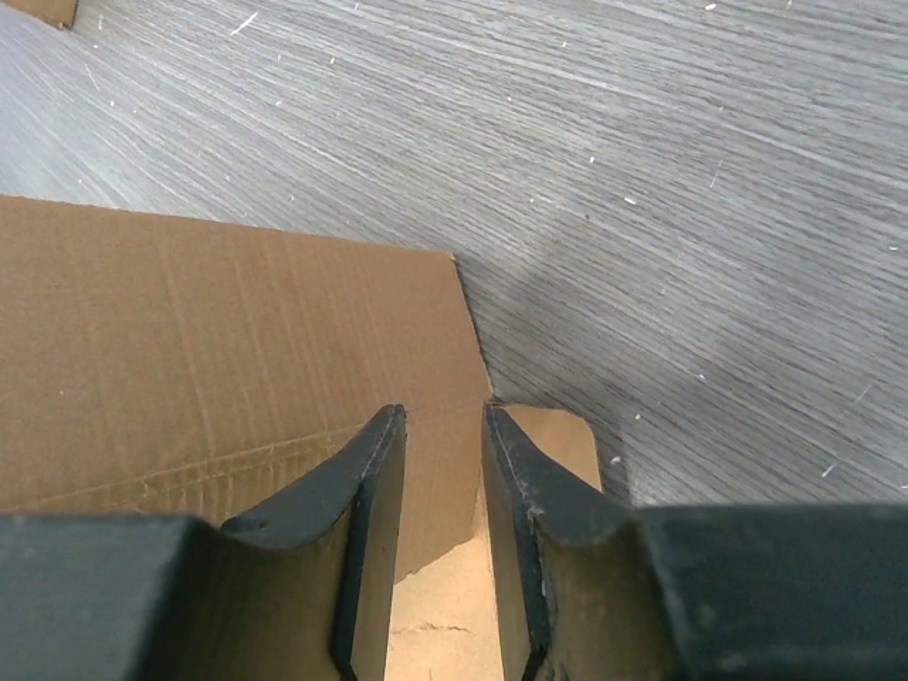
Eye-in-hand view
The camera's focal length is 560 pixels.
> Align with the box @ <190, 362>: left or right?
With the gripper as reference, the box @ <190, 362> sits to the left.
